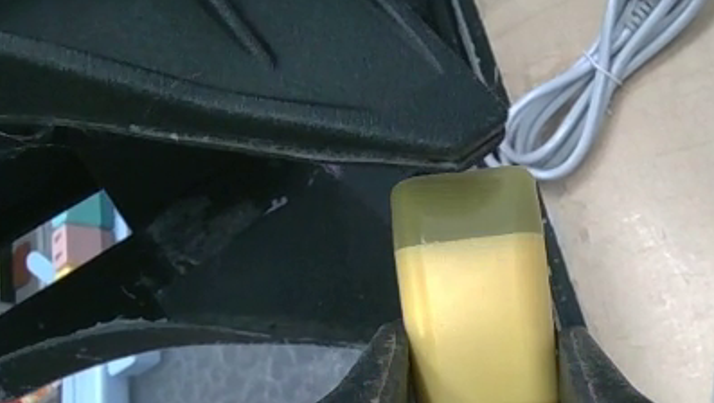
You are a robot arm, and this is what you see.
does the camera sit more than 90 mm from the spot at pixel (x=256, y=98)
Yes
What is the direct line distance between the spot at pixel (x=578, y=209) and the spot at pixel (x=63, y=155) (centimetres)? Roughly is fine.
Around 33 cm
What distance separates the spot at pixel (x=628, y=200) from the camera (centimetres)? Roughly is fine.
Around 43 cm
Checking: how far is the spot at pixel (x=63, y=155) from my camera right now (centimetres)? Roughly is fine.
Around 20 cm
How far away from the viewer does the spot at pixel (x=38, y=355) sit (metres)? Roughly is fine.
Around 0.19 m
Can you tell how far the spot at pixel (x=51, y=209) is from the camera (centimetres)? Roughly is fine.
Around 21 cm
